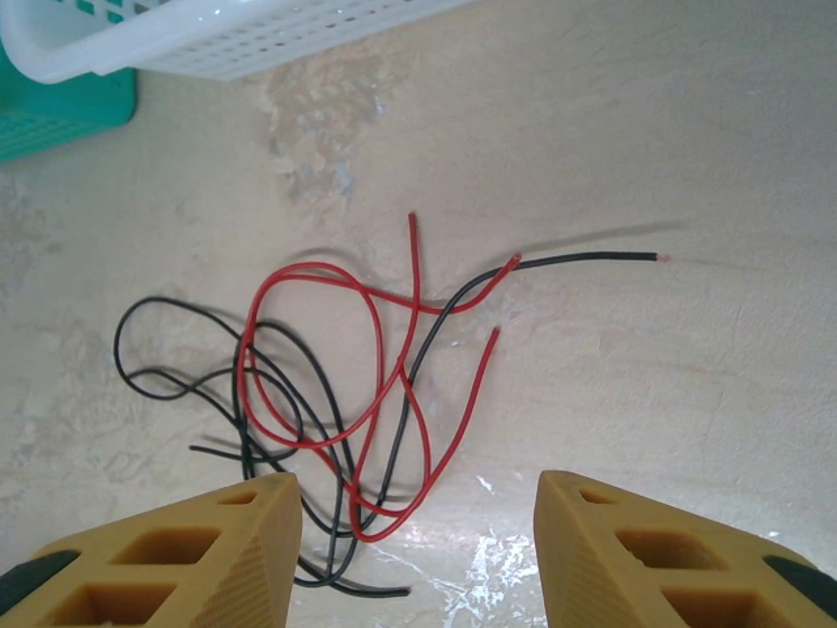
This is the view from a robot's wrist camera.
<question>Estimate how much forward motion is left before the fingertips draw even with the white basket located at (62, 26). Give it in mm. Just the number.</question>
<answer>209</answer>
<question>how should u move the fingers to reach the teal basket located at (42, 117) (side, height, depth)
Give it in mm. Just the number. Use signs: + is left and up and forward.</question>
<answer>(220, 40, 243)</answer>
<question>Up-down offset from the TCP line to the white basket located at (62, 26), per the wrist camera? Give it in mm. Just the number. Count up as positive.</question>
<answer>84</answer>
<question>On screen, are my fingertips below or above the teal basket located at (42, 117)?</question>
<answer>below</answer>
